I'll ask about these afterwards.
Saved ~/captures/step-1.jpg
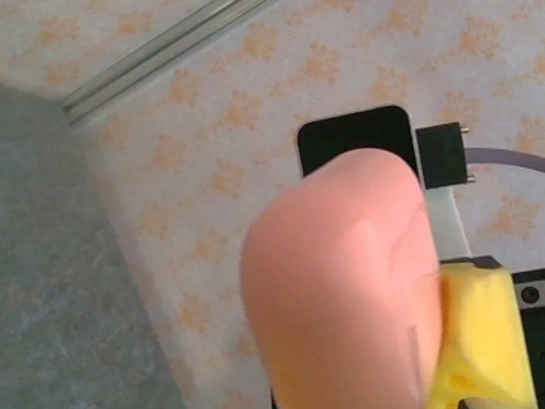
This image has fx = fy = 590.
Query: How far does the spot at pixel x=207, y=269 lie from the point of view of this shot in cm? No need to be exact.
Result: 81
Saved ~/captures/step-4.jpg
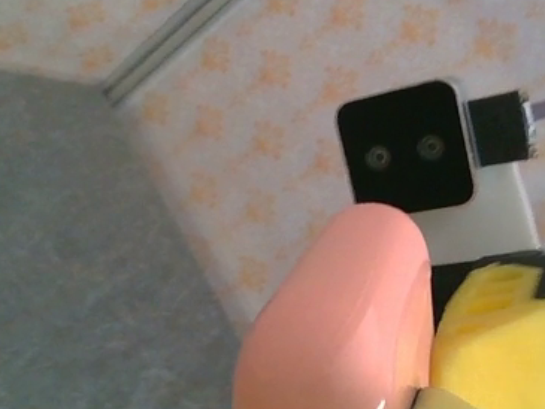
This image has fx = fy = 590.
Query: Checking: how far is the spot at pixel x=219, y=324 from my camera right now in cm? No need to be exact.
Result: 76
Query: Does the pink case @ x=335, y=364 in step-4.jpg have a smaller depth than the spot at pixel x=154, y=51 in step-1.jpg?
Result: Yes
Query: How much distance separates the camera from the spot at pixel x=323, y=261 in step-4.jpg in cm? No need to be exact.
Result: 9
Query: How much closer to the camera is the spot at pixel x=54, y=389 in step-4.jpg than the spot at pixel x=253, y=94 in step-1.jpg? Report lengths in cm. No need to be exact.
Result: 27
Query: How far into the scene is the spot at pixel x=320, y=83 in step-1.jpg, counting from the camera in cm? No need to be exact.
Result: 76
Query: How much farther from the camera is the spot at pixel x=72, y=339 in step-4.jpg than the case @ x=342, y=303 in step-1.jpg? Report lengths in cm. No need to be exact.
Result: 49
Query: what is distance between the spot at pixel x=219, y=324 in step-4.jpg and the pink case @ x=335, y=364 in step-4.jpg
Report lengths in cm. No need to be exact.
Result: 71
